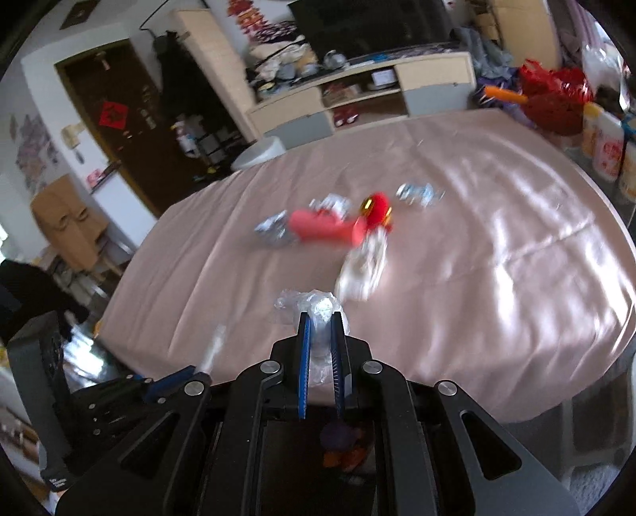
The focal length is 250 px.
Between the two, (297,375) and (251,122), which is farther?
(251,122)

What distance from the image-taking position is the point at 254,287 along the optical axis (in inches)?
11.56

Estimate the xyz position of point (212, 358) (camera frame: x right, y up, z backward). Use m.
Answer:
(-0.120, -0.111, -0.245)

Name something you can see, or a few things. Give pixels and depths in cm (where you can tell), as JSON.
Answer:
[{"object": "pale round bin", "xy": [260, 153], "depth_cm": 125.3}, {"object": "pink tablecloth", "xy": [456, 246], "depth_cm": 21.5}, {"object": "blue-white mask", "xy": [419, 195], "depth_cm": 25.9}, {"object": "crumpled clear plastic wrap", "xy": [313, 303]}]

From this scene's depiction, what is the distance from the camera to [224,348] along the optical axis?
248 mm

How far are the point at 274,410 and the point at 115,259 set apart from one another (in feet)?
7.74

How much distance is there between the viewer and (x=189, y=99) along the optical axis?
1568mm

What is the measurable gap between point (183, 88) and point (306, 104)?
47.85 inches

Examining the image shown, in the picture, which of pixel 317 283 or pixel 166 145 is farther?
pixel 166 145

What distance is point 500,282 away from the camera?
0.561 ft

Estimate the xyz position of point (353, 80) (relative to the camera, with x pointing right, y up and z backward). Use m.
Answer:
(0.236, 1.162, -1.248)

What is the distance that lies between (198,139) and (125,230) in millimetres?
1071

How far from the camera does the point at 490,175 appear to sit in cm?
25.5

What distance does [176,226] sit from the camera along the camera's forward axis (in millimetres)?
582

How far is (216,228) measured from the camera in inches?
17.52

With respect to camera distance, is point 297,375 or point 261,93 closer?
point 297,375

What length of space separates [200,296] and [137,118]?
2.50 m

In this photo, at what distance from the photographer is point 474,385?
0.14 metres
